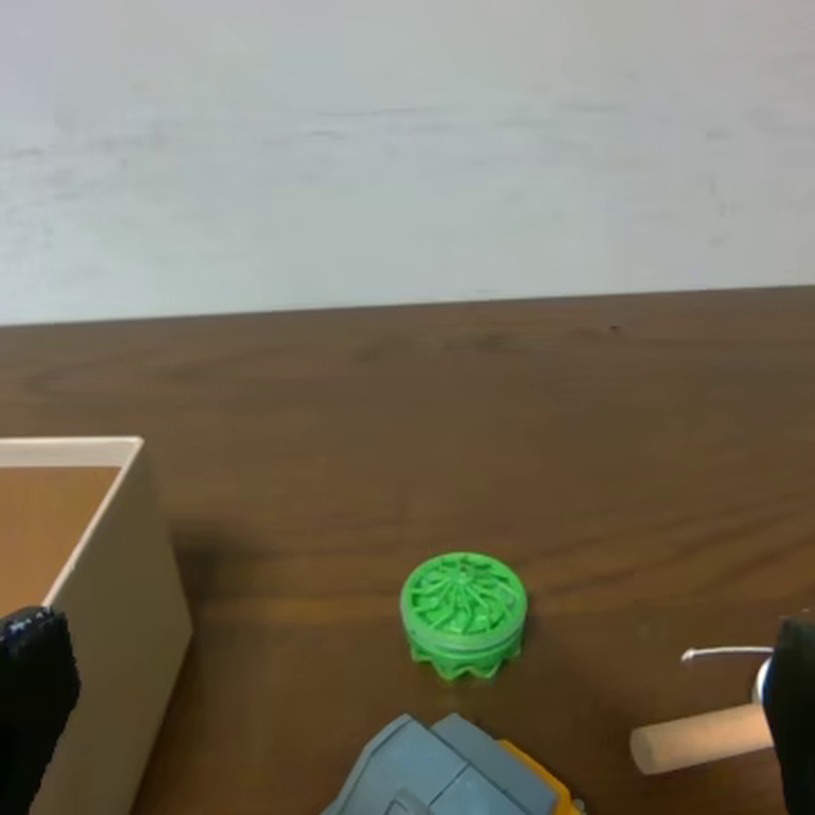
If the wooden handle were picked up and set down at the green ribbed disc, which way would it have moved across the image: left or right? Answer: Left
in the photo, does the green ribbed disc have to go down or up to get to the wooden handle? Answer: Down
